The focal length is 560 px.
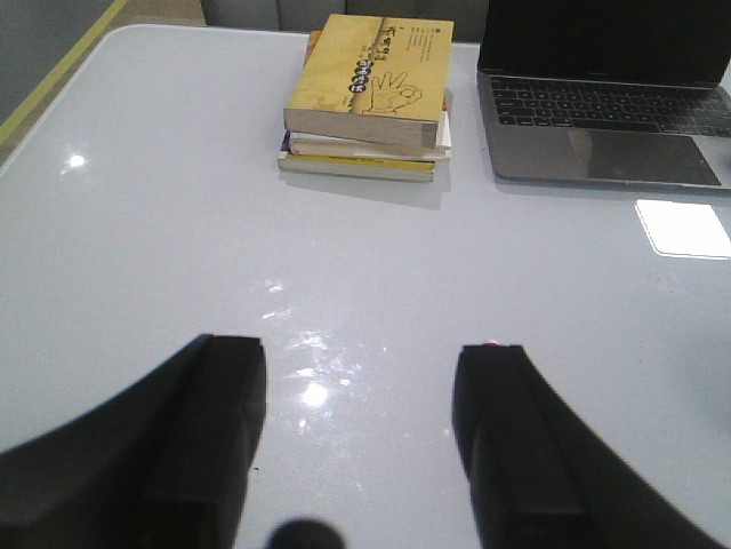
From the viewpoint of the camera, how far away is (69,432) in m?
0.076

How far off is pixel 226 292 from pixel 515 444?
383 millimetres

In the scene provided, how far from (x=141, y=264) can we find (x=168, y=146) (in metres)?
0.162

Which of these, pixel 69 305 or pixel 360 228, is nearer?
pixel 69 305

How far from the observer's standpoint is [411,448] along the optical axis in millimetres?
360

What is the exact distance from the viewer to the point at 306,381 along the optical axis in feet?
1.283

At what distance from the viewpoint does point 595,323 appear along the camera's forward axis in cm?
43.8

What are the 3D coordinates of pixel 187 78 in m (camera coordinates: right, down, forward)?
(-0.210, -0.201, 0.665)

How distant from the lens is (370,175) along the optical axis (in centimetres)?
54.8

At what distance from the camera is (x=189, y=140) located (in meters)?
0.581

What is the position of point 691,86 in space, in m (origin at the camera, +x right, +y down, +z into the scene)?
(0.396, -0.198, 0.687)

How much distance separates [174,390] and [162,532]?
0.85 inches

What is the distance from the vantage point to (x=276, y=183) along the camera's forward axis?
540mm

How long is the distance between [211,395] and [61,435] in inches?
0.98

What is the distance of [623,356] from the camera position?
0.418m

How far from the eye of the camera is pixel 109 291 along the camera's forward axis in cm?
43.8

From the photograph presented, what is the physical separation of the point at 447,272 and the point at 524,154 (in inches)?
7.19

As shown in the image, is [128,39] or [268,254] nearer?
[268,254]

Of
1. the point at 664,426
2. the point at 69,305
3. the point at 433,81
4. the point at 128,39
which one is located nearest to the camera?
the point at 664,426

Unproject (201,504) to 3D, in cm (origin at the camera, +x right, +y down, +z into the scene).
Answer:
(-2.2, 3.4, 7.6)

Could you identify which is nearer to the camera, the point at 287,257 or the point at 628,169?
the point at 287,257

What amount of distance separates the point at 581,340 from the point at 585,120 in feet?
0.978

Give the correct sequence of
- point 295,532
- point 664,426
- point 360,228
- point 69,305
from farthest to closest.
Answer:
point 360,228 > point 69,305 > point 664,426 > point 295,532
